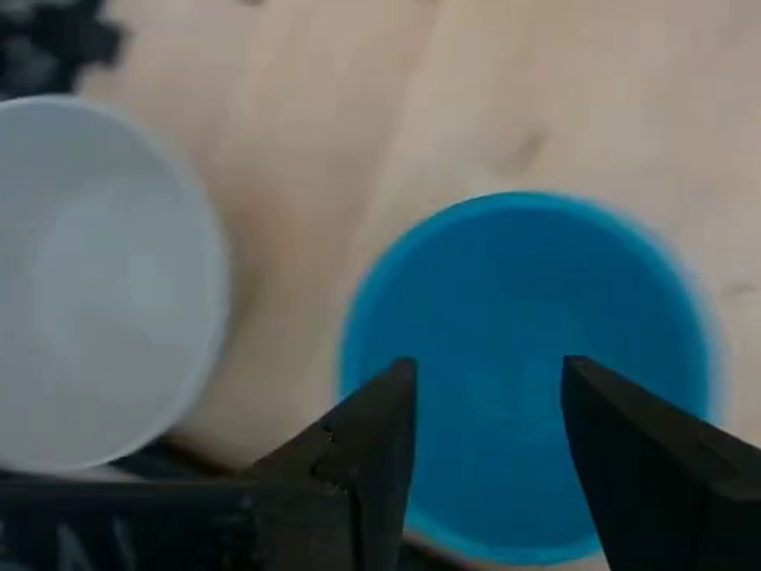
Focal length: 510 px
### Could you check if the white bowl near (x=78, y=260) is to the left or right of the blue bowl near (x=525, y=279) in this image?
Left.

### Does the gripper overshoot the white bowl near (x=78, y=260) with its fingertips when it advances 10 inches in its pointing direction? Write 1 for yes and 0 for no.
1

